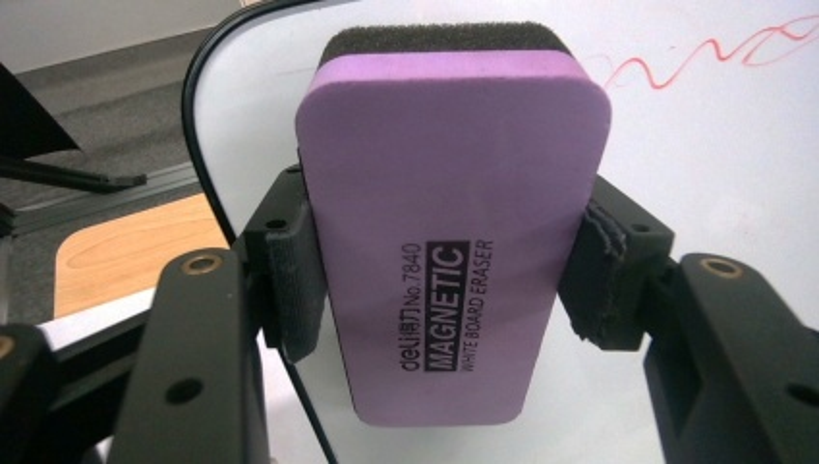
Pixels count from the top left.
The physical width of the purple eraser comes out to 2 inches.
